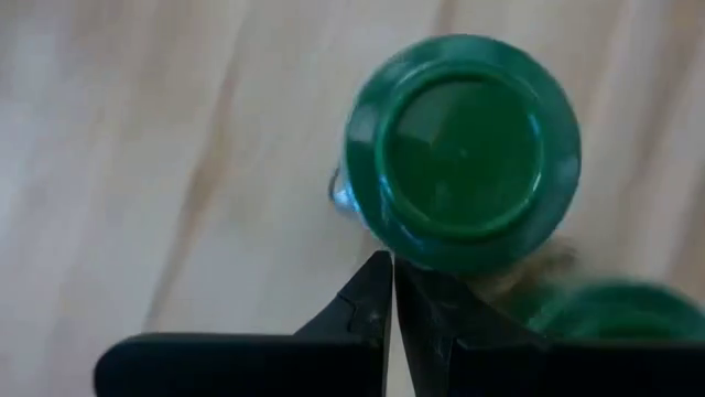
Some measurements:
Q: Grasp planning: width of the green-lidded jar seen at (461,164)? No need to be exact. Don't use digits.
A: four centimetres
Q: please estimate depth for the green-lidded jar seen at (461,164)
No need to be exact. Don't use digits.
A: six centimetres
